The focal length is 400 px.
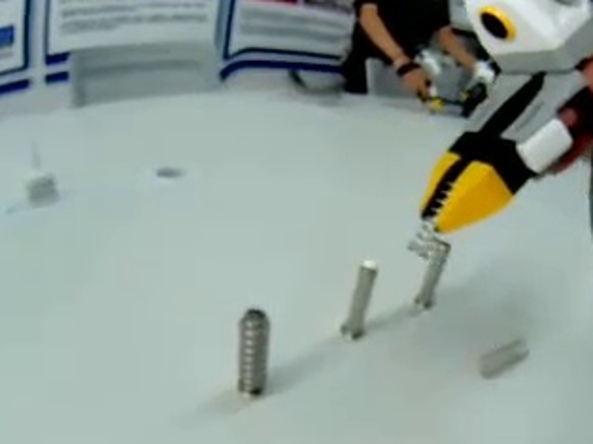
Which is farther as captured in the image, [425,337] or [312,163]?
[312,163]

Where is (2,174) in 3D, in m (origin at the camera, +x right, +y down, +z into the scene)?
(-0.434, -0.092, 0.479)

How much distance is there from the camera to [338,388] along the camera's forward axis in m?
0.23

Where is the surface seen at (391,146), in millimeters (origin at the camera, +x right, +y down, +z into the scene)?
(186, -154, 774)

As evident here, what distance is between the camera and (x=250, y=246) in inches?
14.35

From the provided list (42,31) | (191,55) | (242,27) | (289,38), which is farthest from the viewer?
(289,38)

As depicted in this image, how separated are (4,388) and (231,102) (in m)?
0.87

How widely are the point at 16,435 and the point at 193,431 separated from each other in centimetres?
10.9

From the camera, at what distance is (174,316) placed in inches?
10.60

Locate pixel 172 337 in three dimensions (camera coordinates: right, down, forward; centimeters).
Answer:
(-8.4, 7.4, 25.1)

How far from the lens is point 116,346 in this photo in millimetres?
236

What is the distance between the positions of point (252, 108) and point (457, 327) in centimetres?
76.2

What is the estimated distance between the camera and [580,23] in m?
0.17

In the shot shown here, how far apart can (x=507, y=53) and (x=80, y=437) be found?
13.57 inches

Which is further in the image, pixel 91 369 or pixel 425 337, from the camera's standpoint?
pixel 425 337

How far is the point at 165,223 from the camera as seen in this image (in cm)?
38.6

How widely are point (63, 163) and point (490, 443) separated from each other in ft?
2.01

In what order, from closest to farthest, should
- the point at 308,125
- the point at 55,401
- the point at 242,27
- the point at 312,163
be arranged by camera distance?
the point at 55,401 < the point at 312,163 < the point at 308,125 < the point at 242,27

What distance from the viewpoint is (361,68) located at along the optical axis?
4.961 feet

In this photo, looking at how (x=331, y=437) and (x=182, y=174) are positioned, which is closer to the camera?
(x=331, y=437)

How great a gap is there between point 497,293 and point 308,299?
7.41 inches

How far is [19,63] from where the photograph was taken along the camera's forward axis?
1.53 m

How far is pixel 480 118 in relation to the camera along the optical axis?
250mm
